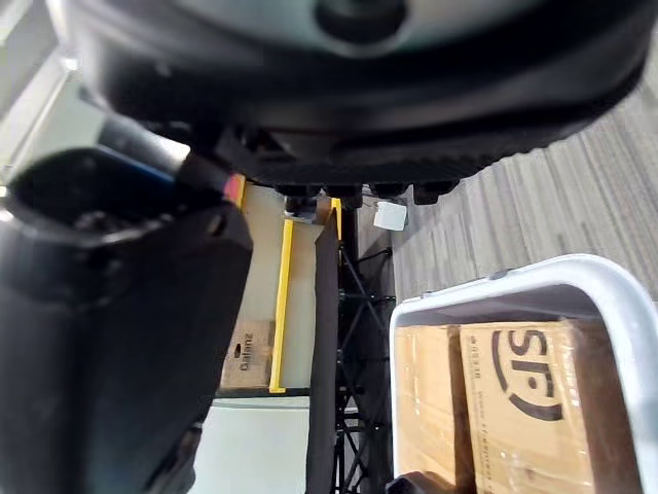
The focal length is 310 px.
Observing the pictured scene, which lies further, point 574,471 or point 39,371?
point 574,471

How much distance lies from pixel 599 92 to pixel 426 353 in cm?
34.2

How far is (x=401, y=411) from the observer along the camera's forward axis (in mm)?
395

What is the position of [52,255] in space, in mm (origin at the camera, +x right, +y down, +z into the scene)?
(-39, 0, 42)

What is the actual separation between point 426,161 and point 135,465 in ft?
0.295

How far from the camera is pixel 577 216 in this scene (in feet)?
2.609

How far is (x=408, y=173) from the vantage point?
7.2cm

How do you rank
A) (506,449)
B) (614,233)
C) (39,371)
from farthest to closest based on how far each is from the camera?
(614,233) > (506,449) > (39,371)

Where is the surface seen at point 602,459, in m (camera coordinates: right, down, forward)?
(0.171, 0.132, 0.198)

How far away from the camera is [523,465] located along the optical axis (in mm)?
235

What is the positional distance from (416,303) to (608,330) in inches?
7.62

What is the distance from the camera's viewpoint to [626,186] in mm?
695

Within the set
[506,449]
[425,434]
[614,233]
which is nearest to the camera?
[506,449]

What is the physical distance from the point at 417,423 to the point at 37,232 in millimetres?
398

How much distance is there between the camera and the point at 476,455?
0.913 ft

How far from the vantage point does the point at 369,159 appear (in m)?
0.064

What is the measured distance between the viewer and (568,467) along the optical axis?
0.206m

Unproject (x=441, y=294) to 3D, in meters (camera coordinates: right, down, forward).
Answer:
(0.117, 0.045, 0.351)

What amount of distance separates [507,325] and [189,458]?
0.256 metres

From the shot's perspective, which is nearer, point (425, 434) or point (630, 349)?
point (630, 349)

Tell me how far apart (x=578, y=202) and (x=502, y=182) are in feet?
0.900

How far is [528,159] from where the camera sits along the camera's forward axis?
95.1 cm
